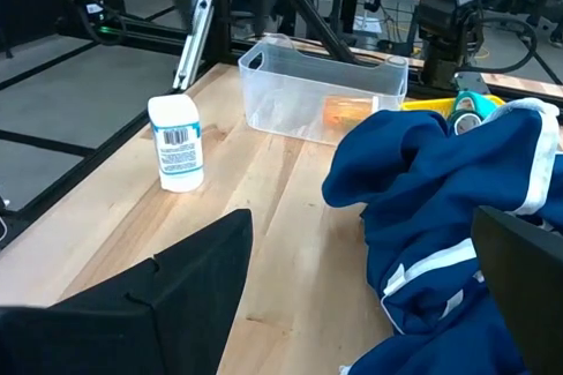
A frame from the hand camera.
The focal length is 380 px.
**Question:** Sweeping sideways from the photo's centre, which direction gets you to the edge without ever passing the small white labelled bottle at (172, 110), right or left?
**Answer:** Right

**Question:** Which border of the image, right or left, is farther from the small white labelled bottle at (172, 110)?
**Answer:** Right

